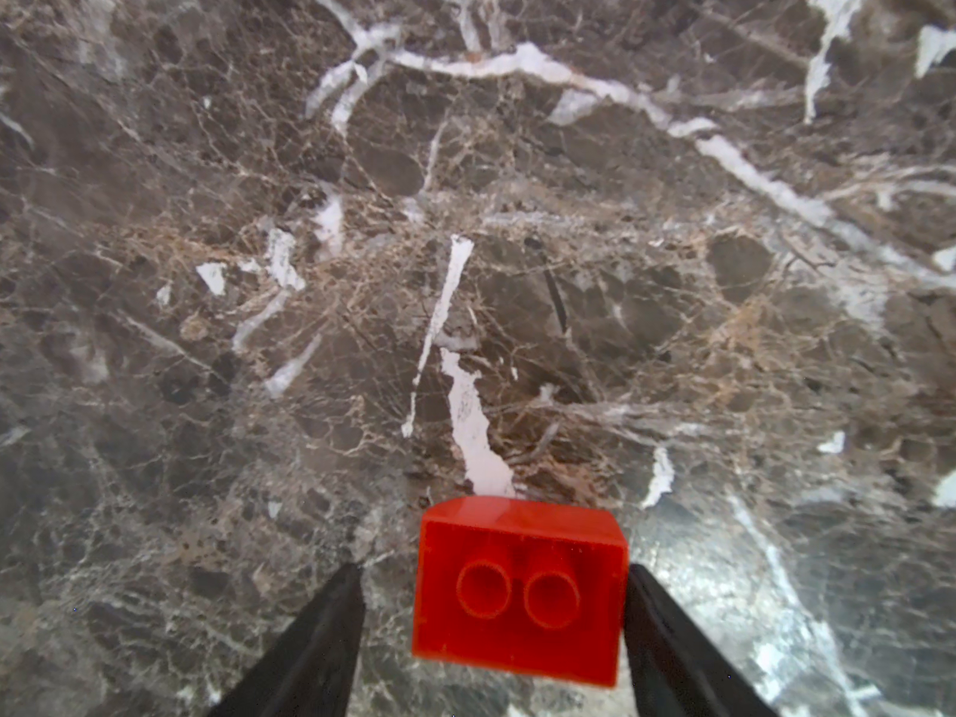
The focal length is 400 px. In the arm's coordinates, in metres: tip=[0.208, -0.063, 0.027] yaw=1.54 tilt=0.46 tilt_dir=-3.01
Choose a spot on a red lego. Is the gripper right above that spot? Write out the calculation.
Red lego: pixel (520, 590)
Where the gripper would land: (486, 591)
Offset right in the image: about 0.008 m
Offset up in the image: about 0.001 m
Image right, in the arm's axes = (cos(yaw), sin(yaw)) = (cos(1.54), sin(1.54)) = (0.031, 1.000)
Image up, in the arm's axes = (-sin(yaw), cos(yaw)) = (-1.000, 0.031)
Move = offset right * image right + offset up * image up = 0.008 * (0.031, 1.000) + 0.001 * (-1.000, 0.031) = (-0.001, 0.008) m
New position = tip + move = (0.208, -0.063) + (-0.001, 0.008) = (0.207, -0.055) m
Length of the move = sqrt((-0.001)^2 + 0.008^2) = 0.008 m
Lined up (within 0.02 m)? 0.008 < 0.02, so yes
